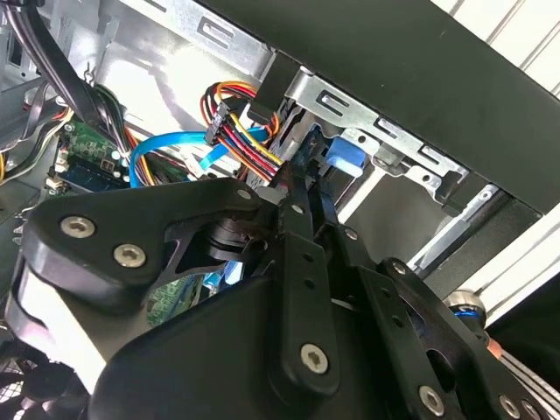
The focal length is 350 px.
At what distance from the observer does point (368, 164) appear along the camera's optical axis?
161 millimetres

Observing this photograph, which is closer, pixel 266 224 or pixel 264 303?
pixel 264 303

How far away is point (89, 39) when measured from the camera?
21.4 centimetres

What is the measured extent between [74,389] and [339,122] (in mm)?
366

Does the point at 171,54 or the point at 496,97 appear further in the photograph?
the point at 171,54

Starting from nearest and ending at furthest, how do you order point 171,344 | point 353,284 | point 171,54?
point 171,344
point 353,284
point 171,54

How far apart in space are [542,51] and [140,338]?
0.35 metres

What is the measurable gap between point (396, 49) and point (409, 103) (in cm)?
1.9

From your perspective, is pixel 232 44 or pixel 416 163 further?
pixel 416 163

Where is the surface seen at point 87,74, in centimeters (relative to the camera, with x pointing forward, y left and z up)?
(22.4, 12.5, 8.7)

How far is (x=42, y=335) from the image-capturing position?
71 millimetres

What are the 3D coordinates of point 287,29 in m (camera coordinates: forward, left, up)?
(0.109, -0.003, 0.057)

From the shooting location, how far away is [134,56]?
0.28 m

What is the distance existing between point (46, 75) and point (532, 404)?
8.66 inches

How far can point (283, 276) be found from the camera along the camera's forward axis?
0.08m

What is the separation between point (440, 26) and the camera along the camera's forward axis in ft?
0.36

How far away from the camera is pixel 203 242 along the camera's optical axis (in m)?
0.11

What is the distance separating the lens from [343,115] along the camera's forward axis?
12.9cm

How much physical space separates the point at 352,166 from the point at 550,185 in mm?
79

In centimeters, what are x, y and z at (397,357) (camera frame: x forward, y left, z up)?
(7.2, -2.5, -3.1)

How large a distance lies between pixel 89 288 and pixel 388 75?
0.352 ft

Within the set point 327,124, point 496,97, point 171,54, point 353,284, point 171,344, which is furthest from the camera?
point 171,54

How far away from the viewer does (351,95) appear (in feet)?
0.40
